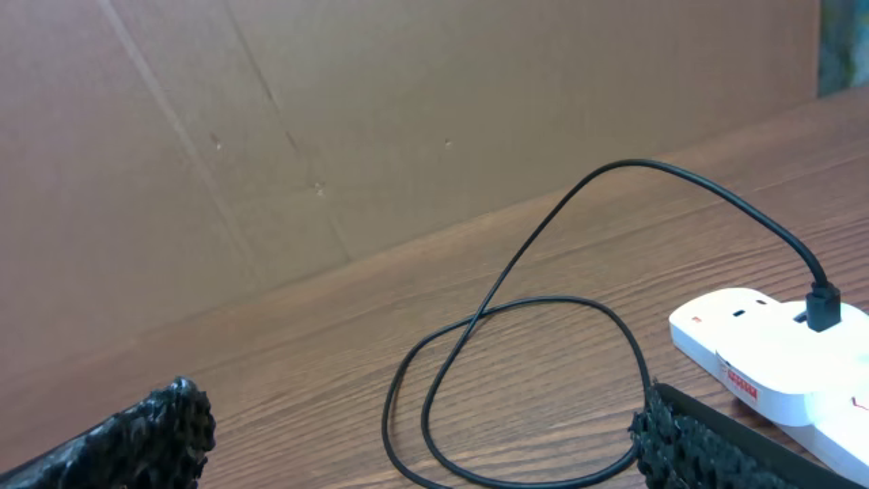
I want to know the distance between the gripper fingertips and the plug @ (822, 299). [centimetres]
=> Around 22.8 cm, I'd say.
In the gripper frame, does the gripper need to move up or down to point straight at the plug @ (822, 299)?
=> Go down.
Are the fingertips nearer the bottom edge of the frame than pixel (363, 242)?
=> Yes.
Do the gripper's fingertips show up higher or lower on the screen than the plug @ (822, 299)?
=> The gripper's fingertips are lower in the picture.
